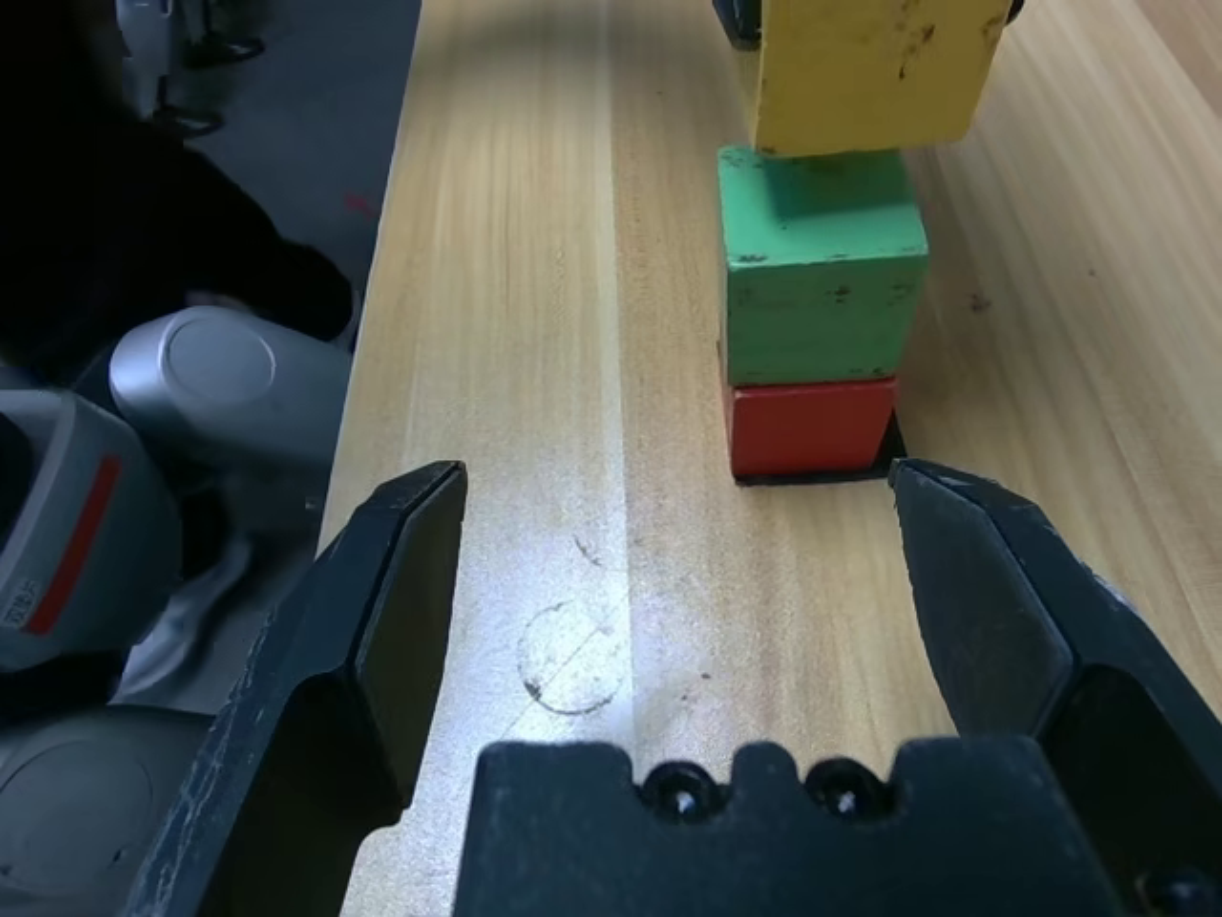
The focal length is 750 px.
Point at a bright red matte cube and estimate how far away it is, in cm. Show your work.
Pixel: (810, 423)
Edges: (731, 434), (889, 425)
Apparent size = sqrt((889 - 731)**2 + (434 - 425)**2) = 158 px
Real size ~ 4.0 cm
Depth = focal length * real size / apparent size = 750 * 4.0 / 158 = 19.0 cm
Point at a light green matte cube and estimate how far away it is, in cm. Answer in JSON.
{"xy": [823, 264], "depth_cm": 14.8}
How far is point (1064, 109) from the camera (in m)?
0.28
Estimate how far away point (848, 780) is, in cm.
6.1
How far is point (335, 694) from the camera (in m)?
0.08
